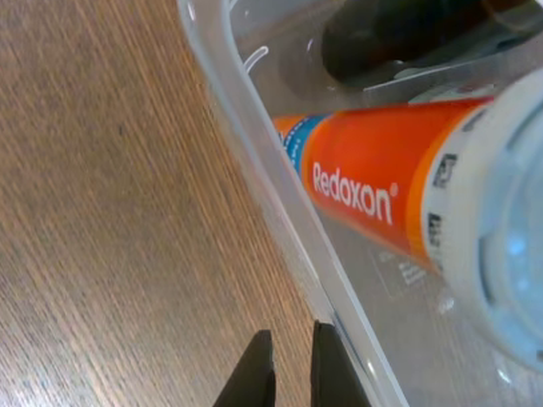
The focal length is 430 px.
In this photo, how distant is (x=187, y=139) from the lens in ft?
0.55

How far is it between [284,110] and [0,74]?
103mm

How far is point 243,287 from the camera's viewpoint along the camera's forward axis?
0.18 m

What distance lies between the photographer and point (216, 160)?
17.2 cm

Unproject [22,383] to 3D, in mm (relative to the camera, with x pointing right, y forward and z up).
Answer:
(-96, 168, -70)

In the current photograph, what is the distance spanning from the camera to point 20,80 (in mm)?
151

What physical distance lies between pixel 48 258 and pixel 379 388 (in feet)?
0.52

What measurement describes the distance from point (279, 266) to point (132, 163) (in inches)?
2.90

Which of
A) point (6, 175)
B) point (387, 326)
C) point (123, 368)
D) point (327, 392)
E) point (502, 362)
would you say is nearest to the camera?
point (327, 392)

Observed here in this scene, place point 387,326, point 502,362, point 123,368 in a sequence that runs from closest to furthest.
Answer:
point 123,368 < point 387,326 < point 502,362

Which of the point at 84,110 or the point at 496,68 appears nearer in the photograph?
the point at 84,110

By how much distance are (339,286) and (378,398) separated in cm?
6.6

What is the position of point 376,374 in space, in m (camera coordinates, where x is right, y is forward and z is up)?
(0.051, 0.208, -0.082)

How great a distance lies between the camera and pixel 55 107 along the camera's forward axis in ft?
0.51

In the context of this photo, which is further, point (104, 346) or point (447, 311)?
point (447, 311)

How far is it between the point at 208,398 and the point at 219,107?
4.87 inches

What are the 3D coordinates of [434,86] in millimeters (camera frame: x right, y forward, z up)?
(72, 189, 52)

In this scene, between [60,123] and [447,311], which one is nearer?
[60,123]

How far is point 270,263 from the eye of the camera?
0.19 m

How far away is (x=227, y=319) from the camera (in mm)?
185

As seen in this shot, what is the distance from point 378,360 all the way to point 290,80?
13.6 centimetres

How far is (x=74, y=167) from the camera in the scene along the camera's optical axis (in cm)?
16.0

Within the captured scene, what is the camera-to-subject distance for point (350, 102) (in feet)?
0.60
